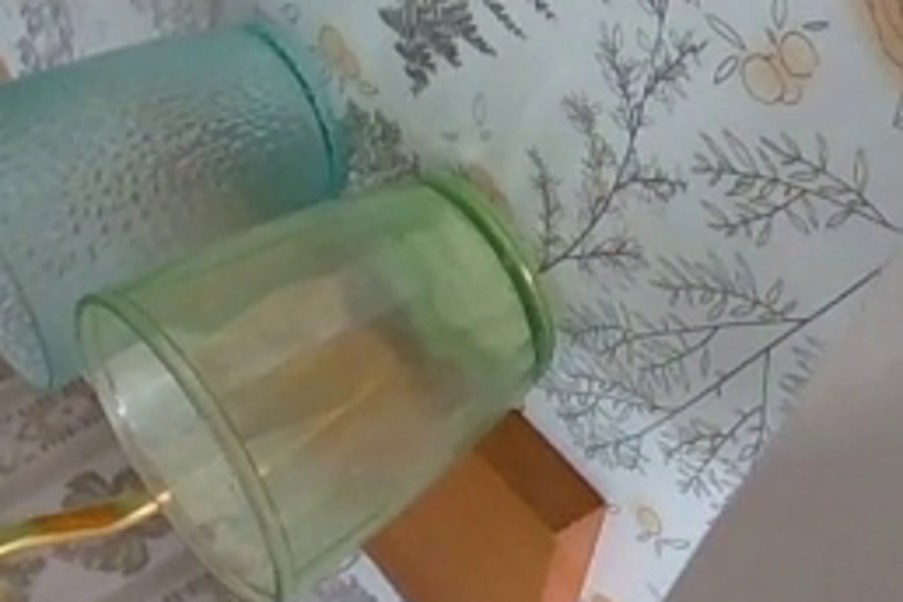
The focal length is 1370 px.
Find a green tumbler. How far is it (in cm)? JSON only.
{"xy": [302, 372], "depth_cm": 28.9}
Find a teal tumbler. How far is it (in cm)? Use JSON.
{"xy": [54, 187], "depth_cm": 32.1}
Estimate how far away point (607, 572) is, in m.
0.381
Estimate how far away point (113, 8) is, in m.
0.458
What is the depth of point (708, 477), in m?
0.317
